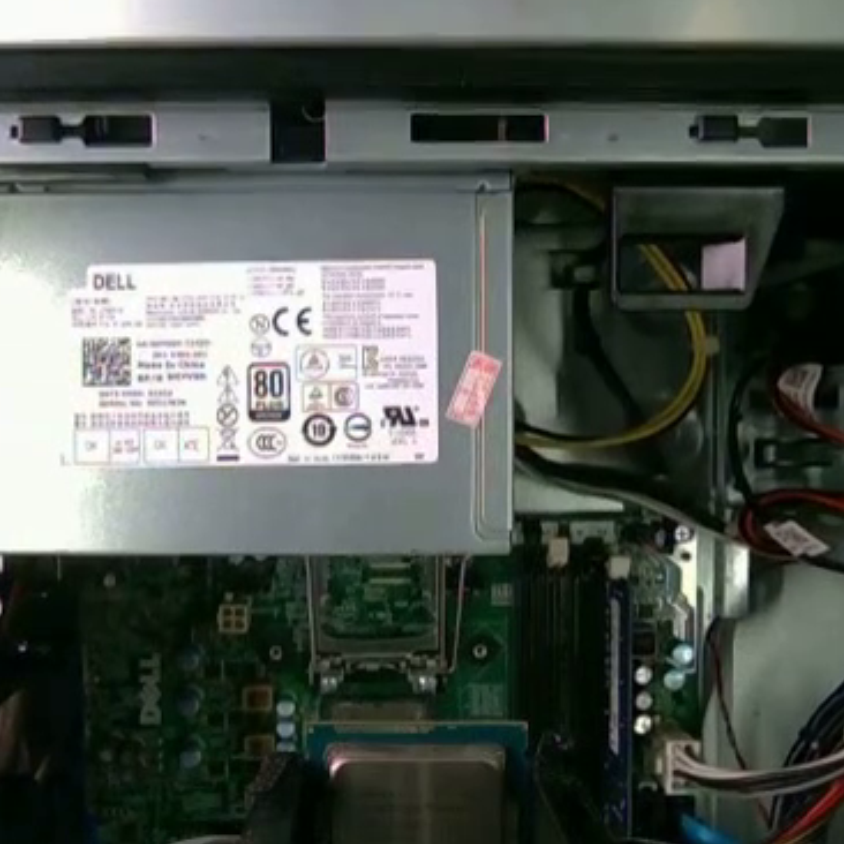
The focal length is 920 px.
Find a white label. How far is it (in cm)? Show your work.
Location: (213, 363)
Endpoints: (75, 367), (437, 362)
Size in the image = sqrt((437 - 75)**2 + (367 - 362)**2) = 362 px
Actual size ~ 7.6 cm
Depth = focal length * actual size / size in the image = 920 * 7.6 / 362 = 19.3 cm
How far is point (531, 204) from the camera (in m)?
0.32
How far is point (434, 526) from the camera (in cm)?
19.3
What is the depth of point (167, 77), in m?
0.18
